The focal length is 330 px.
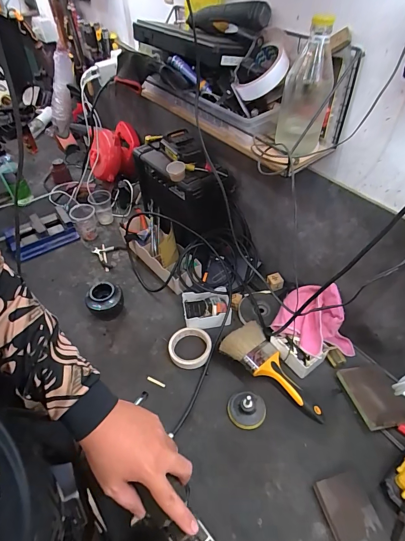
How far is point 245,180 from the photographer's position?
77.4 cm

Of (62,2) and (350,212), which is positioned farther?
(62,2)

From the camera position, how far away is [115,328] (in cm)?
78.8

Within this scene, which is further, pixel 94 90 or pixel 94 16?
pixel 94 90

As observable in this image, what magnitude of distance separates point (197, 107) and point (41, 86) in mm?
1448

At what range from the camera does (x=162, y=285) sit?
855 mm

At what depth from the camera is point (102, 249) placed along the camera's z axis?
38.90 inches

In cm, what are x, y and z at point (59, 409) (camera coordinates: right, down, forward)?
(-17.5, 17.1, 40.5)

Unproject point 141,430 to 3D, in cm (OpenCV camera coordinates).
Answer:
(-8.0, 21.0, 43.4)

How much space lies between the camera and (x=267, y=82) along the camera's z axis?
48.9 centimetres

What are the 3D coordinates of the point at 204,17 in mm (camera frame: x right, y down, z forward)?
(3, -461, 601)

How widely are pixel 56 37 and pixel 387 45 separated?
126.1cm

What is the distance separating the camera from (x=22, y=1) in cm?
132.6

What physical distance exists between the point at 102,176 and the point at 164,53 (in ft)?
1.807

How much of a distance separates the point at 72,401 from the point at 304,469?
42.1 centimetres

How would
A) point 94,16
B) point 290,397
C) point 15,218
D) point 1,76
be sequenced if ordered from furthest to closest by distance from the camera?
1. point 1,76
2. point 15,218
3. point 94,16
4. point 290,397

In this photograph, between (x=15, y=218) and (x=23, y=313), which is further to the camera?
(x=15, y=218)

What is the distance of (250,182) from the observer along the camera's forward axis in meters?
0.769

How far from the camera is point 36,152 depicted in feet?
4.570

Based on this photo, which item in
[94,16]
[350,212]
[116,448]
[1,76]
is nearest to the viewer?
[116,448]

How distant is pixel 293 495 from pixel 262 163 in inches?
21.60

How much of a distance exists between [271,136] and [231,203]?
28.9cm

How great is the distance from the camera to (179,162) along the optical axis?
0.737m
